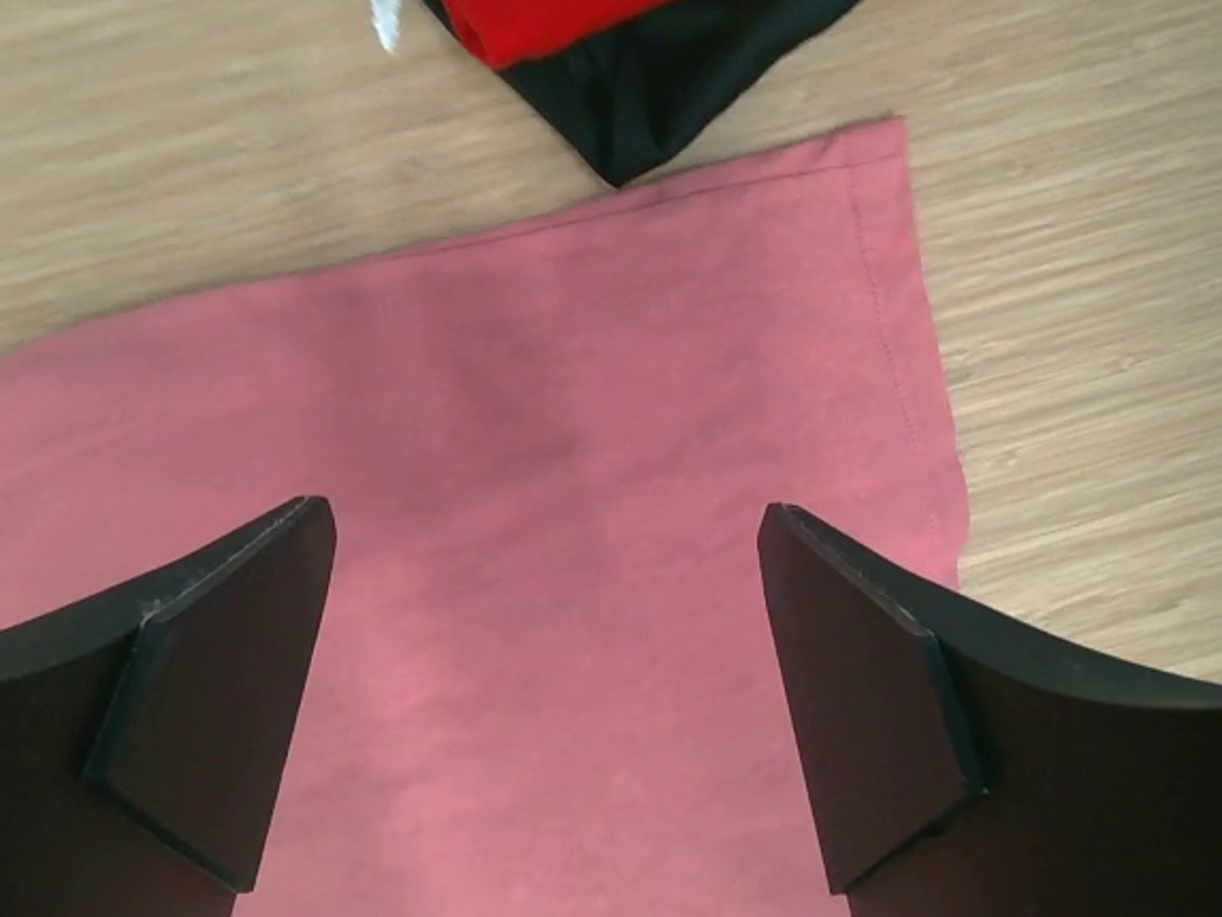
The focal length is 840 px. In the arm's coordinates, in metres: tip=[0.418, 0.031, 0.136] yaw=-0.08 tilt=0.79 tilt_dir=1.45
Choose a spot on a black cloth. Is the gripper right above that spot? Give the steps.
Black cloth: pixel (640, 88)
Spot straight below the gripper: (527, 446)
Gap right in the image ~ 0.031 m
Gap up in the image ~ 0.107 m
Image right, in the arm's axes = (cos(yaw), sin(yaw)) = (cos(-0.08), sin(-0.08)) = (0.997, -0.080)
Image up, in the arm's axes = (-sin(yaw), cos(yaw)) = (0.080, 0.997)
Move = gap right * image right + gap up * image up = 0.031 * (0.997, -0.080) + 0.107 * (0.080, 0.997) = (0.039, 0.104) m
Goal = tip + move = (0.418, 0.031) + (0.039, 0.104) = (0.457, 0.135) m
Length of the move = sqrt(0.039**2 + 0.104**2) = 0.111 m
Lined up (within 0.02 m)? 0.111 >= 0.02, so no
